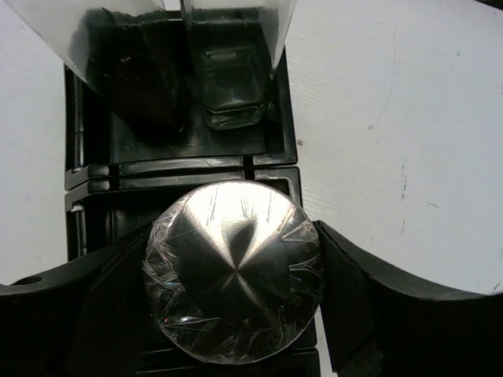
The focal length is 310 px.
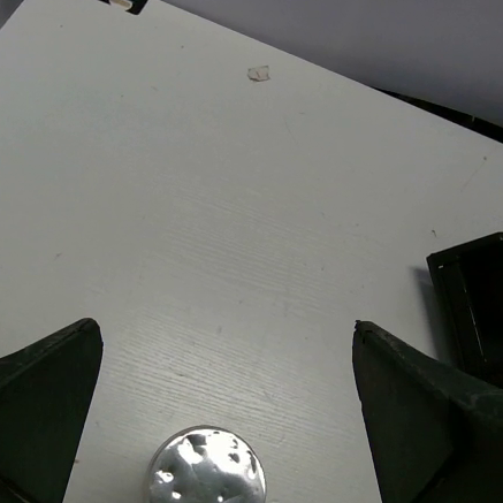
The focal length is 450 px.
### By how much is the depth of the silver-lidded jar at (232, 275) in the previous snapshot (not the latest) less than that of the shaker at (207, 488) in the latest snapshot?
10.1 centimetres

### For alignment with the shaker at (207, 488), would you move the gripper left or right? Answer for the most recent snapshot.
Left

